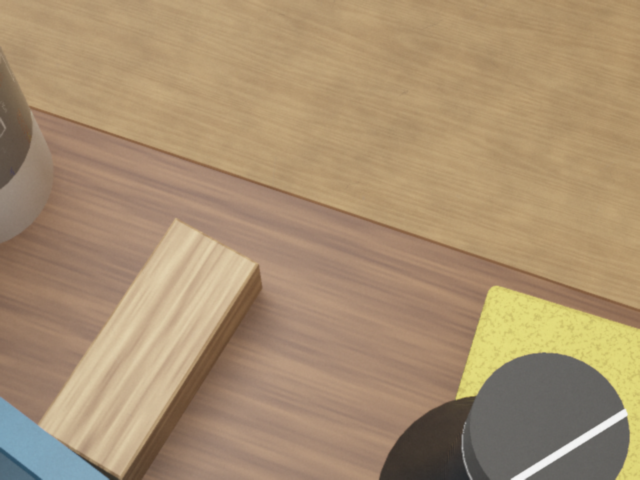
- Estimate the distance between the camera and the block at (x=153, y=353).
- Roughly 46.4cm
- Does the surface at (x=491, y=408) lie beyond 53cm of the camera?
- No
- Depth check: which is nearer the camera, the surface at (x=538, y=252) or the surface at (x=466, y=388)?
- The surface at (x=466, y=388)
